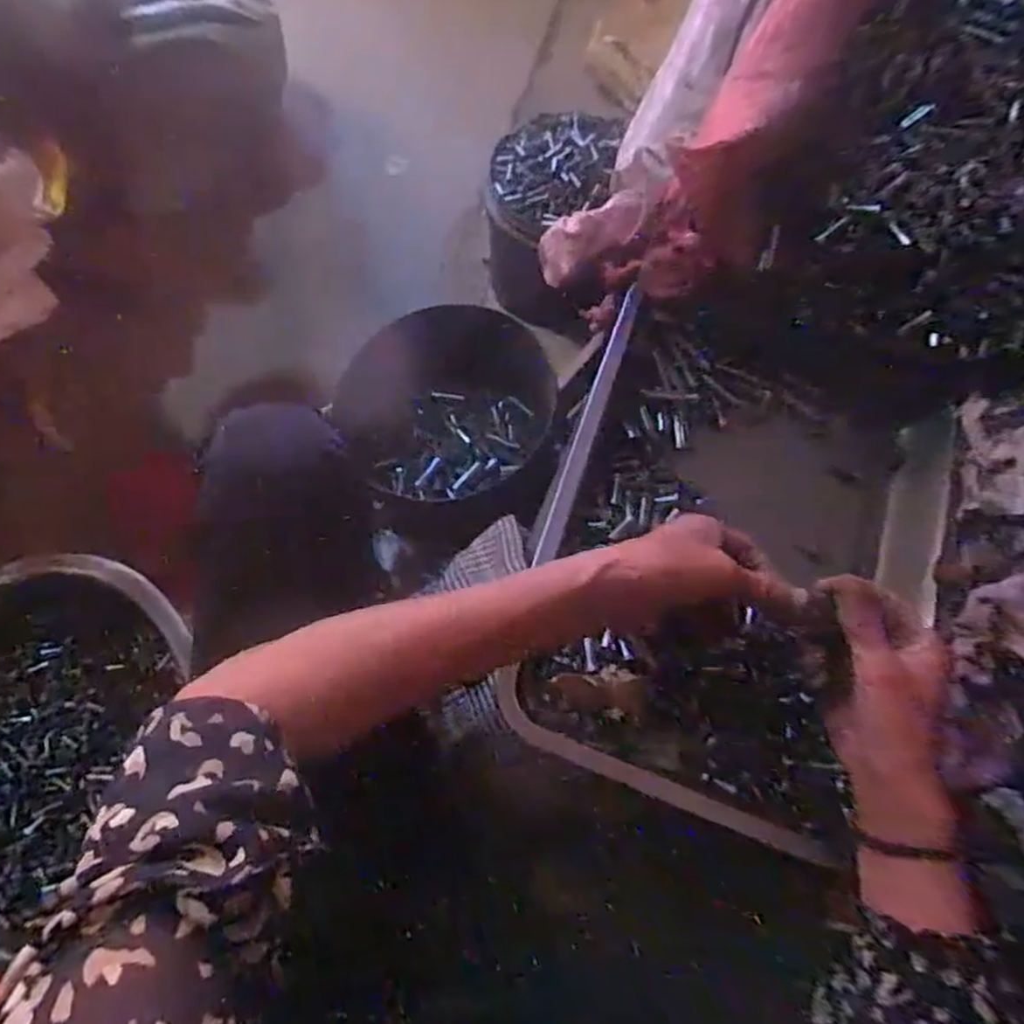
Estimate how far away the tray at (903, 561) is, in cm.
50.0
